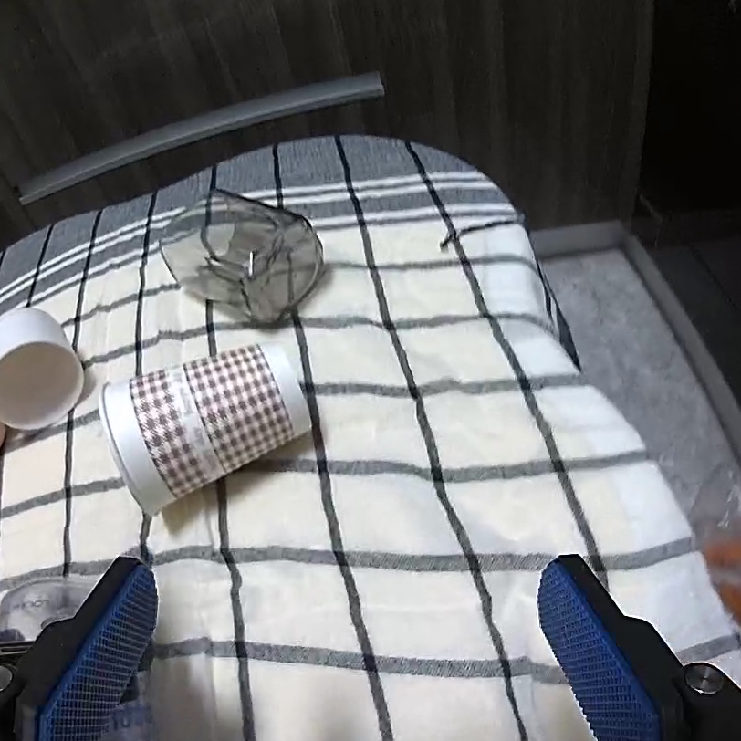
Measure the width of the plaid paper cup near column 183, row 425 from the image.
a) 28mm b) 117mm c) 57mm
c
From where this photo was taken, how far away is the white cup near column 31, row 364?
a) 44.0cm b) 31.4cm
b
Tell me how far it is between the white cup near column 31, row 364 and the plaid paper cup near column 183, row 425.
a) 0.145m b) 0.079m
a
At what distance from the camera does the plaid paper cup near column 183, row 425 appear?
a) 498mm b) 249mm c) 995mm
b
